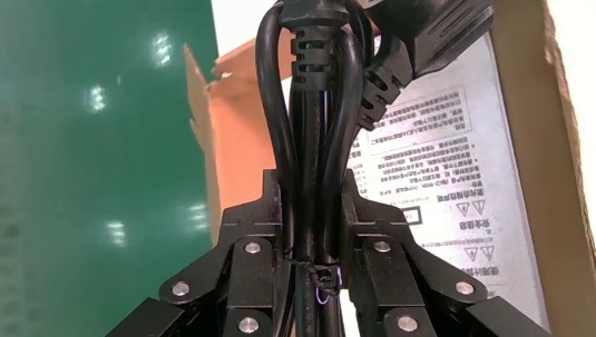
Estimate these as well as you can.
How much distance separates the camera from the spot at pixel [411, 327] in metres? 0.091 m
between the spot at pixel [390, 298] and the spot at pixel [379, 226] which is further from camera The spot at pixel [379, 226]
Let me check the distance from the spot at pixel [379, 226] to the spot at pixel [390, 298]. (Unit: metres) 0.034 m
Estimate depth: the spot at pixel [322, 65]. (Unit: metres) 0.133 m
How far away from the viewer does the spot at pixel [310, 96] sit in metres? 0.137 m
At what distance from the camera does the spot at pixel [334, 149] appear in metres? 0.137 m
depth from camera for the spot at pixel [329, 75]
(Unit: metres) 0.137 m
